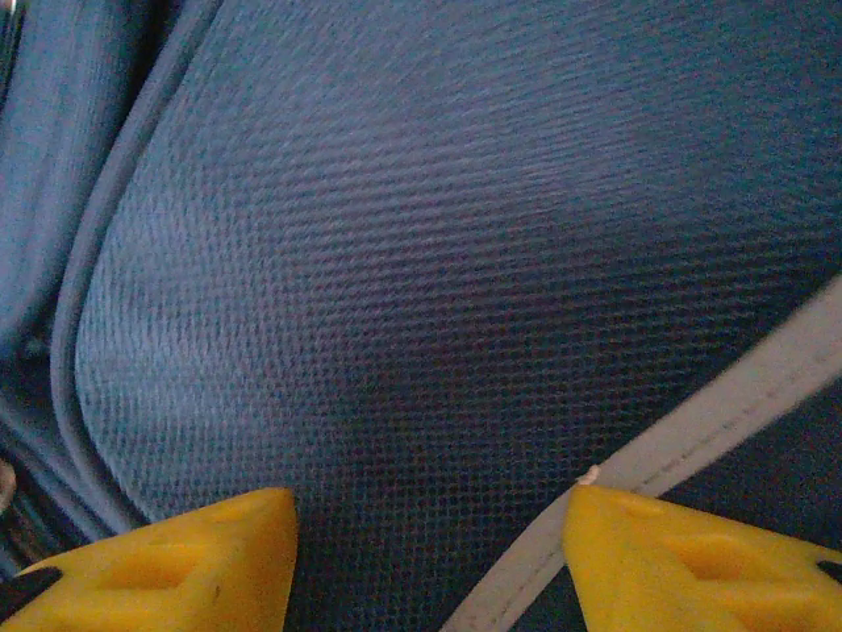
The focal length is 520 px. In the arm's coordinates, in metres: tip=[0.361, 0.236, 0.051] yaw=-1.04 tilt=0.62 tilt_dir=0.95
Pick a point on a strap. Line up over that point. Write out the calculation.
Strap: at (796, 358)
Going straight down, the gripper lands at: (439, 506)
Offset right in the picture ≈ 0.059 m
Offset up in the picture ≈ 0.027 m
Picture right, in the arm's axes = (cos(yaw), sin(yaw)) = (cos(-1.04), sin(-1.04)) = (0.506, -0.862)
Picture up, in the arm's axes = (-sin(yaw), cos(yaw)) = (0.862, 0.506)
Move = offset right × picture right + offset up × picture up = 0.059 × (0.506, -0.862) + 0.027 × (0.862, 0.506) = (0.053, -0.037) m
New position = tip + move = (0.361, 0.236) + (0.053, -0.037) = (0.414, 0.199) m
Length of the move = √(0.053² + (-0.037)²) = 0.065 m
Lined up before the move (within 0.02 m)? 0.065 ≥ 0.02, so no
